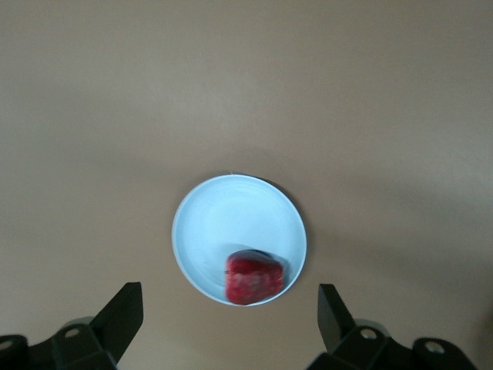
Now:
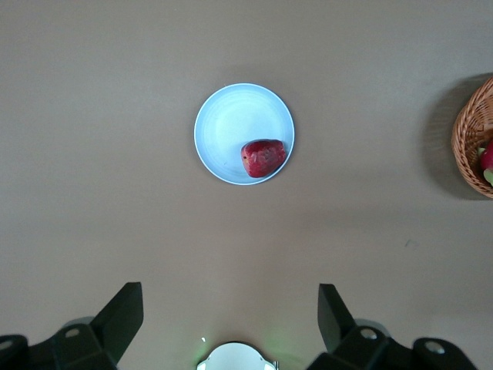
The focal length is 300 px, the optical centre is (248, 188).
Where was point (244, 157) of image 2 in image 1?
[227, 271]
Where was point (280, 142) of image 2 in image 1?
[280, 268]
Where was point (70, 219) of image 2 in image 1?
[12, 258]
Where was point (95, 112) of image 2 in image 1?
[70, 149]
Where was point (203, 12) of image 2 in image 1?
[232, 67]
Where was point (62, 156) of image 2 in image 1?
[20, 185]
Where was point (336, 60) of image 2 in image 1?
[393, 181]
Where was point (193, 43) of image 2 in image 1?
[208, 102]
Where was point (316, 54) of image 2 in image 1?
[367, 165]
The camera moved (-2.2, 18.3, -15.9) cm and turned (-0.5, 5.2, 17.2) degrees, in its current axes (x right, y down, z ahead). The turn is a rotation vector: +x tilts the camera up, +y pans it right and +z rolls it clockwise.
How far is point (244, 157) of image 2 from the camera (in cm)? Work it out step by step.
Match in image 1: (227, 271)
Lens distortion: small
Without the rotation = (227, 271) rotated by (0.5, -5.2, -17.2) degrees = (225, 275)
Parallax in y = 275 - 157 = 118 px
Pixels from centre = 275 - 188 = 87 px
Depth = (focal length × move down - pixels from centre × move ahead) / parallax = (300 × 18.3 - 87 × (-15.9)) / 118 = (5490 - (-1383.3)) / 118 = 6873.3 / 118 = 58.2 cm
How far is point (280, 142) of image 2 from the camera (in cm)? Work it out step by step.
Match in image 1: (280, 268)
Lens distortion: small
Without the rotation = (280, 268) rotated by (0.5, -5.2, -17.2) degrees = (275, 256)
Parallax in y = 256 - 142 = 114 px
Pixels from centre = 256 - 188 = 68 px
Depth = (focal length × move down - pixels from centre × move ahead) / parallax = (300 × 18.3 - 68 × (-15.9)) / 114 = (5490 - (-1081.2)) / 114 = 6571.2 / 114 = 57.6 cm
